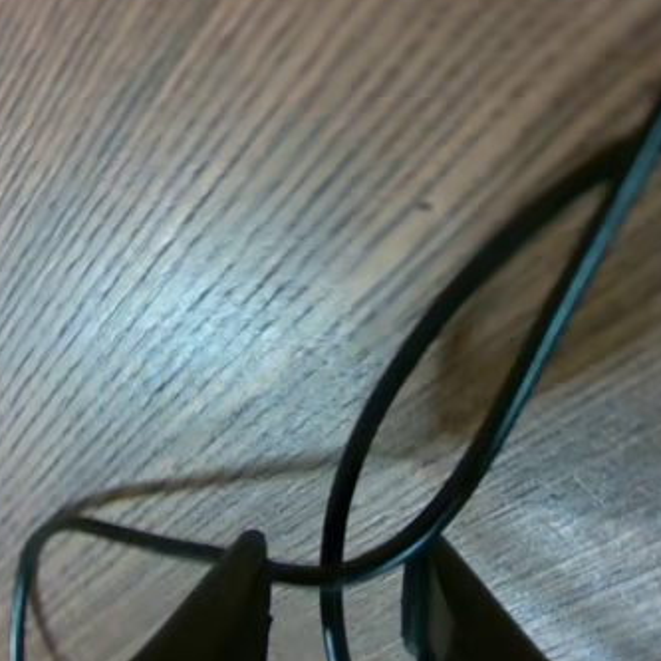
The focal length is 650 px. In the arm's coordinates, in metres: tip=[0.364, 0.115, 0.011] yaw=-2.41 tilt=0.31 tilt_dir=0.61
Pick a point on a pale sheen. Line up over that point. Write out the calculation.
Pale sheen: pixel (215, 338)
Spot straight below the gripper: (385, 471)
Gap right in the picture ≈ -0.032 m
Gap up in the picture ≈ 0.022 m
Picture right, in the arm's axes = (cos(yaw), sin(yaw)) = (cos(-2.41), sin(-2.41)) = (-0.744, -0.668)
Picture up, in the arm's axes = (-sin(yaw), cos(yaw)) = (0.668, -0.744)
Move = gap right * picture right + gap up * picture up = -0.032 * (-0.744, -0.668) + 0.022 * (0.668, -0.744) = (0.039, 0.005) m
New position = tip + move = (0.364, 0.115) + (0.039, 0.005) = (0.403, 0.120) m
Length of the move = sqrt(0.039^2 + 0.005^2) = 0.039 m
Lined up already (within 0.02 m)? 0.039 >= 0.02, so no
